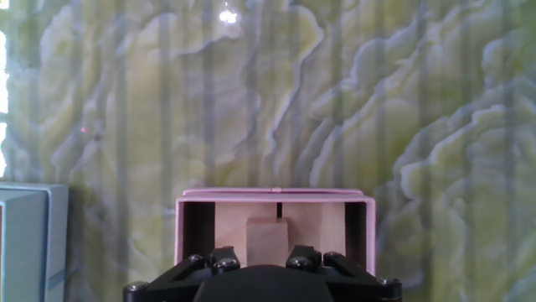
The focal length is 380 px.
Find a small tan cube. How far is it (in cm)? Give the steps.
Position in the image: (268, 240)
Opposite edges: (246, 242), (287, 242)
Apparent span = 287 - 246 = 41 px
Physical span ~ 2.9 cm
Depth = focal length * physical span / apparent span = 380 * 2.9 / 41 = 26.9 cm
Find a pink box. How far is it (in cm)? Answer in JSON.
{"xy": [272, 199], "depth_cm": 27.8}
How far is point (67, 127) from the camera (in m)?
0.35
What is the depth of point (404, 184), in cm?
35.1
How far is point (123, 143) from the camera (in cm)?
34.7
